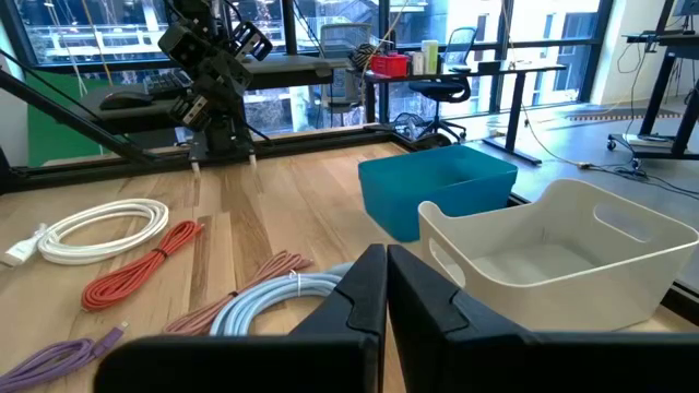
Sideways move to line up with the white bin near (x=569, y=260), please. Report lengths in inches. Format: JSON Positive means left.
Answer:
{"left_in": -8.4}
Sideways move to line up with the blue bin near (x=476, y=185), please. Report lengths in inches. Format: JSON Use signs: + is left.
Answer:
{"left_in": -5.2}
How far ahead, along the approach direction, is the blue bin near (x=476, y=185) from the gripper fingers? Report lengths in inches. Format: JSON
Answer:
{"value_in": 12.0}
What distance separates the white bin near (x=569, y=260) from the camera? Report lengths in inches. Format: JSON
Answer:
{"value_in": 14.6}
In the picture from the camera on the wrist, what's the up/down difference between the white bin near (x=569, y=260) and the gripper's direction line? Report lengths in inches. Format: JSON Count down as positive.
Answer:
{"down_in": 5.4}
